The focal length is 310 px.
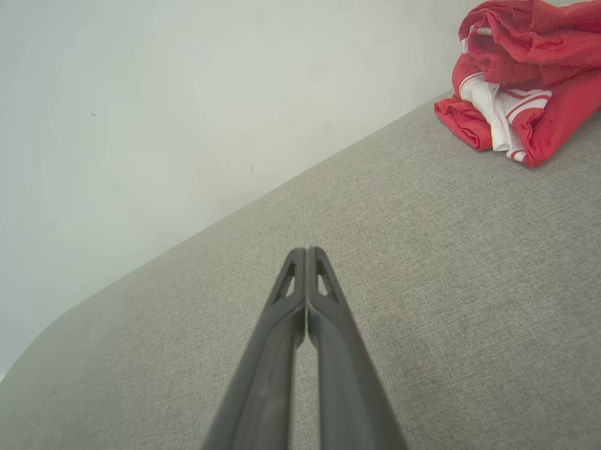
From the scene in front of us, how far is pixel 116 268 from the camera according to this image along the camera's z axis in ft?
2.560

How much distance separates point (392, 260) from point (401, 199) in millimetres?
72

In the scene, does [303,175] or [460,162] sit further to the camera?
[303,175]

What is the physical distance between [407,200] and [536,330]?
5.78 inches

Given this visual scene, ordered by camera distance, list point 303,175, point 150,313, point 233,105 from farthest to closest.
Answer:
point 233,105
point 303,175
point 150,313

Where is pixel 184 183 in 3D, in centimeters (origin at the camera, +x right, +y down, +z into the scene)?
(-24.7, -8.8, 67.6)

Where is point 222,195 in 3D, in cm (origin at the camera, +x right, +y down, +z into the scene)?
(-17.0, -6.5, 69.0)

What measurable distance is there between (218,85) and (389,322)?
21.47 inches

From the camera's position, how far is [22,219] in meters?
0.712

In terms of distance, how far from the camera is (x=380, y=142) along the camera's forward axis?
399 mm

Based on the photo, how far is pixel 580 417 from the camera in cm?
11.3

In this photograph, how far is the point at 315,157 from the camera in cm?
64.7

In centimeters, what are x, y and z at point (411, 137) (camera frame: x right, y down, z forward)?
(13.0, -10.3, 36.0)

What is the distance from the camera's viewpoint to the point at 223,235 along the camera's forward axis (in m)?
0.425

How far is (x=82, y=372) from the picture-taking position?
344 millimetres

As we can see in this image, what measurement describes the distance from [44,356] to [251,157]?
0.481 metres

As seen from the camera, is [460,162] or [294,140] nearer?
[460,162]

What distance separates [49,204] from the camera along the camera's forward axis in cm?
69.5

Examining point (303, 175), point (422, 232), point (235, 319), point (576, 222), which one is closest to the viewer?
point (576, 222)

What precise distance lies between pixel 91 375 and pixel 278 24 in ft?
1.895

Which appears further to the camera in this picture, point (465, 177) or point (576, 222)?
point (465, 177)

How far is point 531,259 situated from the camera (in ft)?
0.565

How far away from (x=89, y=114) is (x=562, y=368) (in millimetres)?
758
